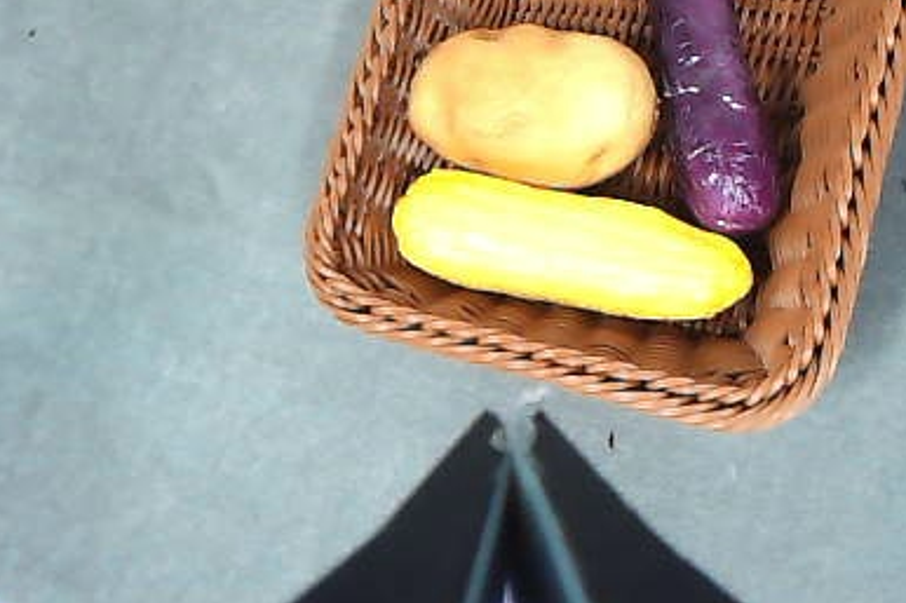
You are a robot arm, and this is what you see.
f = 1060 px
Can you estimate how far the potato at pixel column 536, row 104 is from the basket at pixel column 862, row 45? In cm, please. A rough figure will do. roughly 11 cm
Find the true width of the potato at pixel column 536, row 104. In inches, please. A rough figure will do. roughly 2 in
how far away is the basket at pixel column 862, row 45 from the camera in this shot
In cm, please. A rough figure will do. roughly 37 cm
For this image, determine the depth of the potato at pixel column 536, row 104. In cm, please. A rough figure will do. roughly 37 cm
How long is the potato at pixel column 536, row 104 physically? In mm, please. roughly 90 mm
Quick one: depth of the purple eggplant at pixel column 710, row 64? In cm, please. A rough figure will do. roughly 37 cm
